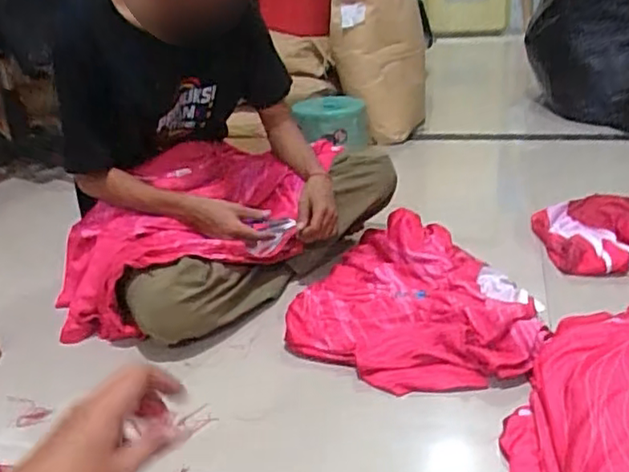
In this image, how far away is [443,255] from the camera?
4.096ft

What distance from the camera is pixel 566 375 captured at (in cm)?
79.4

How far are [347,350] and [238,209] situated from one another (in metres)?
0.374

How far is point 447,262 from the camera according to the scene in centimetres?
120.1

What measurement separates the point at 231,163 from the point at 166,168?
146 millimetres

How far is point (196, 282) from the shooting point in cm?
104.3

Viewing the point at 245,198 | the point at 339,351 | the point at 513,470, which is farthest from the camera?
the point at 245,198

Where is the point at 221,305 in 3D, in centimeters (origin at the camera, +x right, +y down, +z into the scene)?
(-15.4, 11.6, 105.2)

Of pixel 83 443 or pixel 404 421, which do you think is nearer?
pixel 83 443

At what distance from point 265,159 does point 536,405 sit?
85.8 cm

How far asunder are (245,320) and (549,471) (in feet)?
1.897

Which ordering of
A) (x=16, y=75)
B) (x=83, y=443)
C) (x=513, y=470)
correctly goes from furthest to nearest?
(x=16, y=75) > (x=513, y=470) > (x=83, y=443)

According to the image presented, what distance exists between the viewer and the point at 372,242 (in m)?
1.338

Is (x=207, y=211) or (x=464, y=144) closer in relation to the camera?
(x=207, y=211)

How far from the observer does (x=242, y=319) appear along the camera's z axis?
1.114 meters

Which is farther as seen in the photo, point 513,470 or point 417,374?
point 417,374

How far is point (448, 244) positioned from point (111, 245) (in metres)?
0.657

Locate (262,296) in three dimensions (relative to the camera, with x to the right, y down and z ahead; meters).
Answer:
(-0.097, 0.114, 1.184)

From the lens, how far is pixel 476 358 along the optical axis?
0.948m

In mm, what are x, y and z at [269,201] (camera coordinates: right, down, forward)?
(-95, -75, 1348)

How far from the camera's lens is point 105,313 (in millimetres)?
1084

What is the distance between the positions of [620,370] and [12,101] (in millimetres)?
2390

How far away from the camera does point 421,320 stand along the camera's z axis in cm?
103.1
